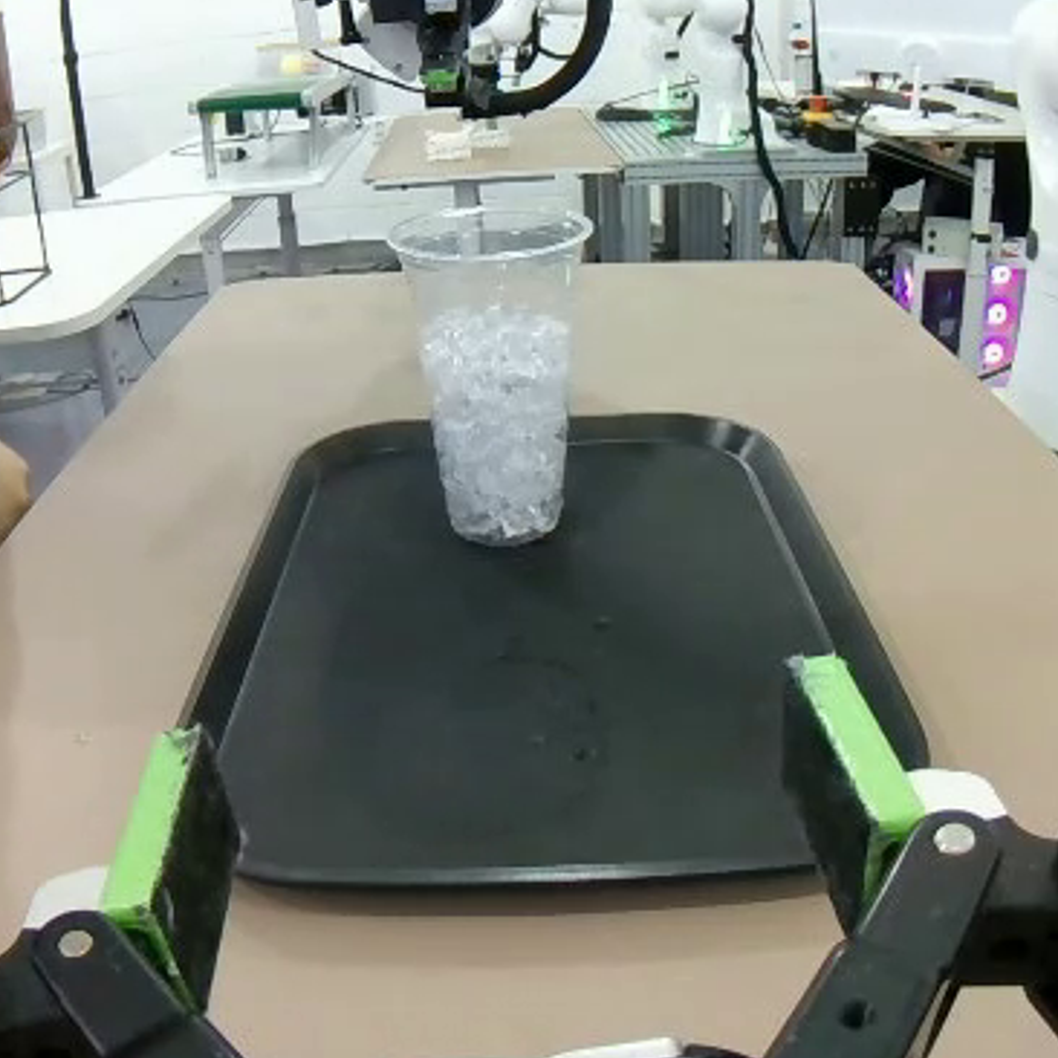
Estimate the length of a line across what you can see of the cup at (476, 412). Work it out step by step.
Actual size ≈ 15.9 cm
Opposite edges: (468, 537), (490, 209)
Size in the image = √((490 - 468)² + (537 - 209)²) = 329 px
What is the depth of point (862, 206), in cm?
225.4
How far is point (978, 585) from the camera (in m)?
0.44
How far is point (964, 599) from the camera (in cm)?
42.8
